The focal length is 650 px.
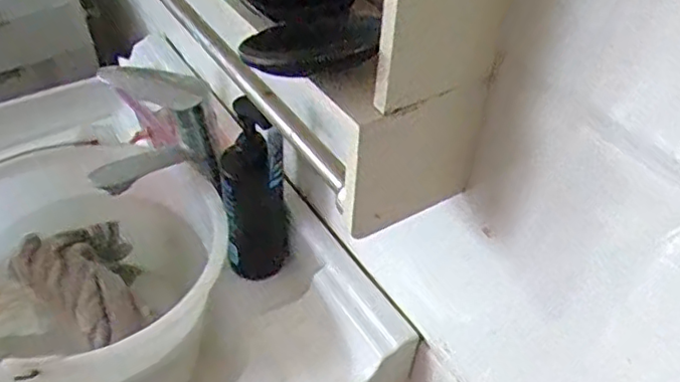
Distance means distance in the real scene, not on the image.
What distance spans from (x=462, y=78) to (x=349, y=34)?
9.3cm

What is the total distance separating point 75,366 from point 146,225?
8.73 inches

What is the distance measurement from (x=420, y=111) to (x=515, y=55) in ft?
0.224

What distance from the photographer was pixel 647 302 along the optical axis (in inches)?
15.71

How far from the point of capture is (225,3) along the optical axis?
0.514 m

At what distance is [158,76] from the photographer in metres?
0.675

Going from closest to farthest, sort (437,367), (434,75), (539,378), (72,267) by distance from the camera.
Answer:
(434,75) → (539,378) → (437,367) → (72,267)

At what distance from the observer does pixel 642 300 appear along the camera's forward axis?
0.400 m

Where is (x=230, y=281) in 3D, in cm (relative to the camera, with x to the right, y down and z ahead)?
(-11.9, 9.9, 70.7)

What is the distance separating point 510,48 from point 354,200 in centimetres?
12.9

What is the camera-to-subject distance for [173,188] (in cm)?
69.7

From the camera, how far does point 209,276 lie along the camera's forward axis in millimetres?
599

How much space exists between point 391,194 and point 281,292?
12.40 inches

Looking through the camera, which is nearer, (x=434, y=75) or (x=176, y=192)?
(x=434, y=75)

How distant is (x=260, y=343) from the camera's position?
67.2 cm

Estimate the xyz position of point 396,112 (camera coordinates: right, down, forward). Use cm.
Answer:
(3.2, -4.4, 36.4)

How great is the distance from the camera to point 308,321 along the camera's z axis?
65.6 centimetres

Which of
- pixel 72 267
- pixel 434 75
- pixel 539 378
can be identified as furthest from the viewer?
pixel 72 267

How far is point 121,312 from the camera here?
0.644m

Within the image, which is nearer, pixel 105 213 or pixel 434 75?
pixel 434 75

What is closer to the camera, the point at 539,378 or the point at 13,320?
the point at 539,378

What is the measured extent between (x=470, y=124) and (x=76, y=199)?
48.4 cm

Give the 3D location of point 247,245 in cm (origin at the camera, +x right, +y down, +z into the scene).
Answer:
(-10.0, 6.0, 70.5)
